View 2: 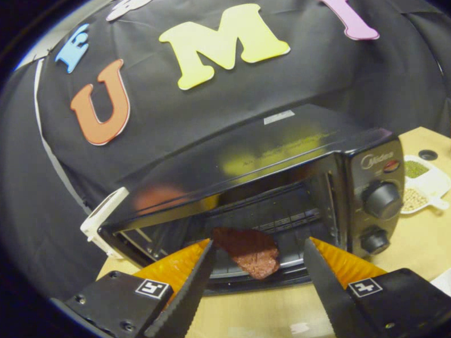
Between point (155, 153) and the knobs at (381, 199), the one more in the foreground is the knobs at (381, 199).
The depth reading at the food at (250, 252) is 0.202 meters.
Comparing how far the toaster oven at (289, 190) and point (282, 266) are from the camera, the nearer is point (282, 266).
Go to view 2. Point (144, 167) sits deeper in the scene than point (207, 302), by 0.393 meters.
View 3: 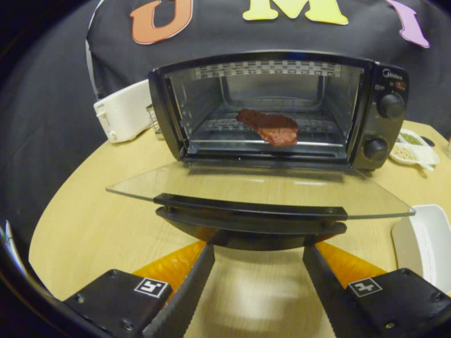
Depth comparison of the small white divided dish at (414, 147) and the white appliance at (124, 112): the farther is the white appliance.
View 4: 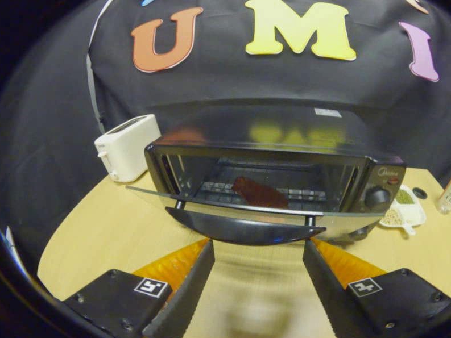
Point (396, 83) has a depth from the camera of 0.326 meters.
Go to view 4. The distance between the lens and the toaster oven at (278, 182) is 0.367 meters.
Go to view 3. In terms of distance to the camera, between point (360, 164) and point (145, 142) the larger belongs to point (145, 142).
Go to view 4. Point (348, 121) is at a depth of 0.253 meters.
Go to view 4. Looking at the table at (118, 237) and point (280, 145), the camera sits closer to point (280, 145).
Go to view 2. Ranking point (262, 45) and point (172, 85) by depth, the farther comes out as point (172, 85).
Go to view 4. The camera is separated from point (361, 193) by 0.166 meters.
